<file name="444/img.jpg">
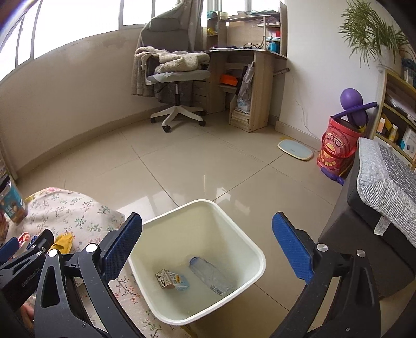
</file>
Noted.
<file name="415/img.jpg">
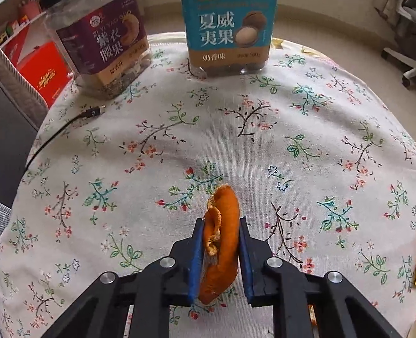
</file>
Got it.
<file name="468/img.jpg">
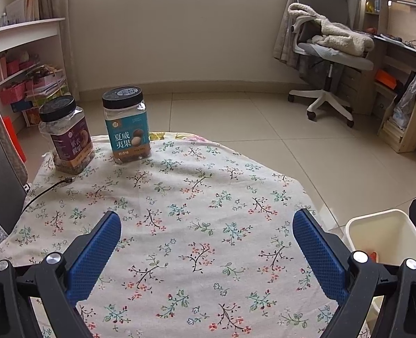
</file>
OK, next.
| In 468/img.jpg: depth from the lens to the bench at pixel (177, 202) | 397 mm |
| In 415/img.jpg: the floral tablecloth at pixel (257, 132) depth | 166 mm |
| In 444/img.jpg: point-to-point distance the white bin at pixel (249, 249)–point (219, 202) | 434 mm |
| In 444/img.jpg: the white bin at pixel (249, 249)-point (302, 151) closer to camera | The white bin at pixel (249, 249) |
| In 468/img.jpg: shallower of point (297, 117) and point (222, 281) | Point (222, 281) |
